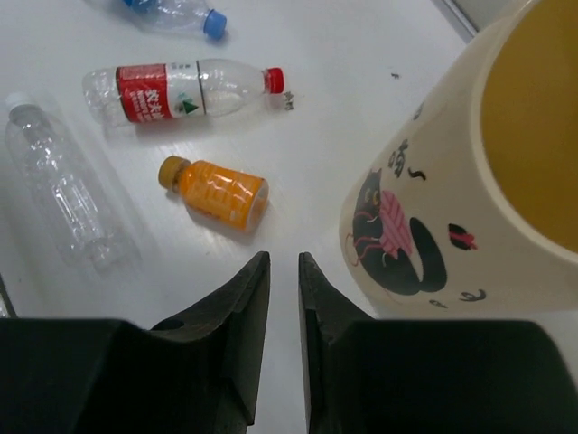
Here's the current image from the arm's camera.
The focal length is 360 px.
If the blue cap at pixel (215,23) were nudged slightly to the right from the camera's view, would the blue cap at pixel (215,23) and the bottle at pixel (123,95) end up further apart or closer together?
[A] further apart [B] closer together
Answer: A
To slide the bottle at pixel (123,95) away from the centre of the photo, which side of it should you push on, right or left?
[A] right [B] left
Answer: A
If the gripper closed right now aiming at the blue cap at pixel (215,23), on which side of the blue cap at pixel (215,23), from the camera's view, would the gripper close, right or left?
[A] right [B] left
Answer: A
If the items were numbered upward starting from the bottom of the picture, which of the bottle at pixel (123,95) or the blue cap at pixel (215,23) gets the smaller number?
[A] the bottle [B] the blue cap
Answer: A
